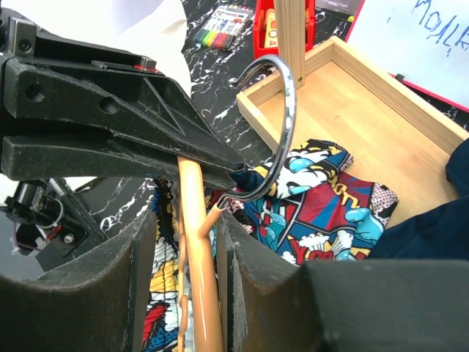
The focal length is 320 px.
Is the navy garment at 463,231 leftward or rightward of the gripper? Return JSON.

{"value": "right"}

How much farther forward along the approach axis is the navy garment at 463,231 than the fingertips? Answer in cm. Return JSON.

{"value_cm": 10.3}

